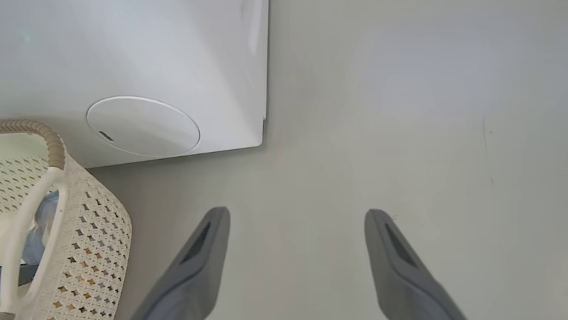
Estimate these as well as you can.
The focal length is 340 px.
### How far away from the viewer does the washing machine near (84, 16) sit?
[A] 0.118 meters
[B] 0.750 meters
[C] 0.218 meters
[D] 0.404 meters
[C] 0.218 meters

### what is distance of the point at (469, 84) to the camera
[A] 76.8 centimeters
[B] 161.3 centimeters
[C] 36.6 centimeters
[C] 36.6 centimeters

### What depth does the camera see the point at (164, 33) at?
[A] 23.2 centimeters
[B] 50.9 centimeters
[A] 23.2 centimeters

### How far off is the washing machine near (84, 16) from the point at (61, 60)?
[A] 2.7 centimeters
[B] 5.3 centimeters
[B] 5.3 centimeters

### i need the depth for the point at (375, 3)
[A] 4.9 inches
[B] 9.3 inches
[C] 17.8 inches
[C] 17.8 inches

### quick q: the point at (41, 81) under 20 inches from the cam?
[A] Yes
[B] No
[A] Yes

